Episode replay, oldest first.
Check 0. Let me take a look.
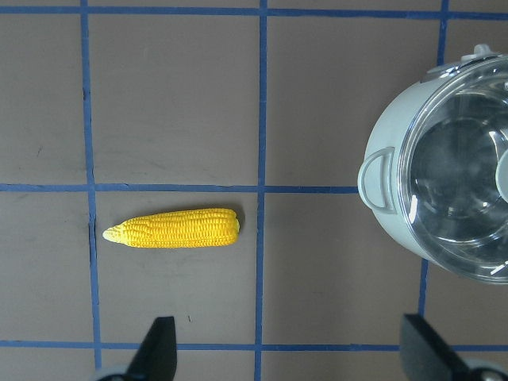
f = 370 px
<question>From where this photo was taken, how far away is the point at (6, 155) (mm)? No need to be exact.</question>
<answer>512 millimeters</answer>
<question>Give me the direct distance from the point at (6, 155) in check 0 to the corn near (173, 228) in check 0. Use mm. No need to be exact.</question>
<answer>264 millimeters</answer>
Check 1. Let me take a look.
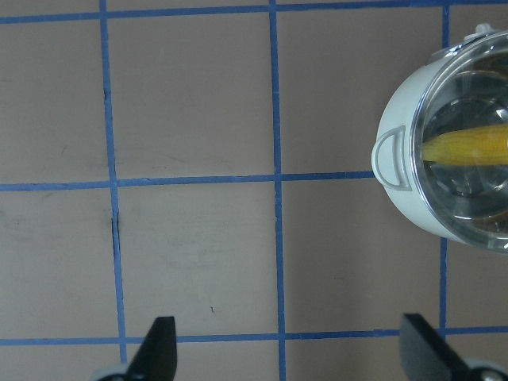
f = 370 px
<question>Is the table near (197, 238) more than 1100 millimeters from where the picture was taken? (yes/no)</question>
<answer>no</answer>
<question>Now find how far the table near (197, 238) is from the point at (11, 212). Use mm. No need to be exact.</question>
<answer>279 millimeters</answer>
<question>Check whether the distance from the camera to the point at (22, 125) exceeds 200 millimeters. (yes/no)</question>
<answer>yes</answer>
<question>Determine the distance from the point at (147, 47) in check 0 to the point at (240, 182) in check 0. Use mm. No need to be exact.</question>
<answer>220 millimeters</answer>
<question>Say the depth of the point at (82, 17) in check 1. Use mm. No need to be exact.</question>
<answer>520 millimeters</answer>
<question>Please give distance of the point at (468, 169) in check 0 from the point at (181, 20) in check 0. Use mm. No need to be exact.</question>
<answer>428 millimeters</answer>
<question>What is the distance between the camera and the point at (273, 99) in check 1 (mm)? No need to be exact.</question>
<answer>525 millimeters</answer>
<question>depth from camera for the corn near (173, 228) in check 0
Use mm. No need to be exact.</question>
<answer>480 millimeters</answer>
